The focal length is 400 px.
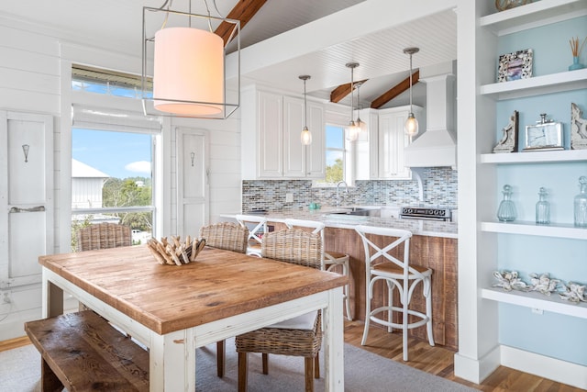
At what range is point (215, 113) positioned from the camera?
217 centimetres

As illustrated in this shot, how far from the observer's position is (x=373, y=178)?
652 cm

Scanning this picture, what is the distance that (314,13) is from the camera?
421 cm

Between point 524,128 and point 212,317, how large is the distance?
236 cm

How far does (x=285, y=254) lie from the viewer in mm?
2459

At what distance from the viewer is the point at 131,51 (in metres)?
4.04

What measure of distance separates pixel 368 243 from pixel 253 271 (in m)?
1.38

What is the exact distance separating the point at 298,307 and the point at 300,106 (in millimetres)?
3841

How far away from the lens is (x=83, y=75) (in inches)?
149

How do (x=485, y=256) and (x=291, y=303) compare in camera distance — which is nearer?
(x=291, y=303)

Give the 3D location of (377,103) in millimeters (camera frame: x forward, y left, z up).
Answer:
(6805, -1445, 1595)

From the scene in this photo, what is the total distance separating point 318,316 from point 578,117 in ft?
6.24

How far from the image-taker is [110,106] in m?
3.87

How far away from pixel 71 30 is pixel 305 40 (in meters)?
2.15

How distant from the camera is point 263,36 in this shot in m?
4.51

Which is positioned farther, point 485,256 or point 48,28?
point 48,28

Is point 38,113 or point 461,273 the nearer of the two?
point 461,273

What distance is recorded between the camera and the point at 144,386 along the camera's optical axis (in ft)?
5.02

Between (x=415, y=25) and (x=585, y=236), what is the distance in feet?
5.87

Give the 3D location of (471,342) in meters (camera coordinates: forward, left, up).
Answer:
(2.53, -1.14, -0.94)

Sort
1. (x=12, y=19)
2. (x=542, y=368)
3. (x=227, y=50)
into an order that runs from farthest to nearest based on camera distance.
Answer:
(x=227, y=50), (x=12, y=19), (x=542, y=368)

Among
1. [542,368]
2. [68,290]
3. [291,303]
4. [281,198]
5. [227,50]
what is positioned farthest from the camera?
[281,198]

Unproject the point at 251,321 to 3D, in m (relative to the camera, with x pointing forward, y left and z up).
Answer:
(1.60, 0.17, -0.51)
